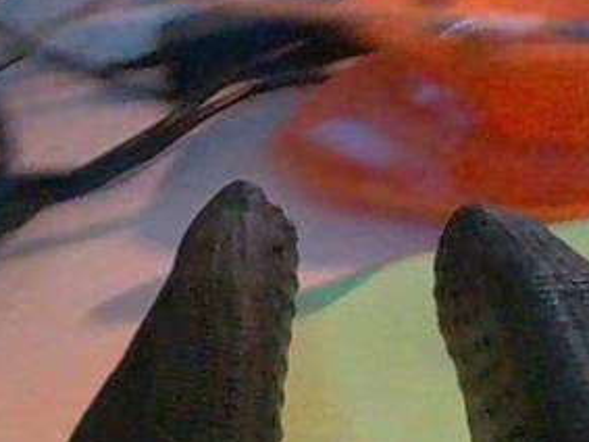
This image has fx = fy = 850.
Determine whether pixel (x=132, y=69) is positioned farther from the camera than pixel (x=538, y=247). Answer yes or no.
Yes.
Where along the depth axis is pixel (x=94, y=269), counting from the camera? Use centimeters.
Looks like 32.4 centimetres.
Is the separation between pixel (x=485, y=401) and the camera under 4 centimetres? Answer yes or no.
No.
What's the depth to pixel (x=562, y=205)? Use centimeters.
I'd say 28.5 centimetres.
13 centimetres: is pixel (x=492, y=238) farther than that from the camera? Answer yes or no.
No.
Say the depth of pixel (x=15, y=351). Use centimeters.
Somewhere near 28.8 centimetres.
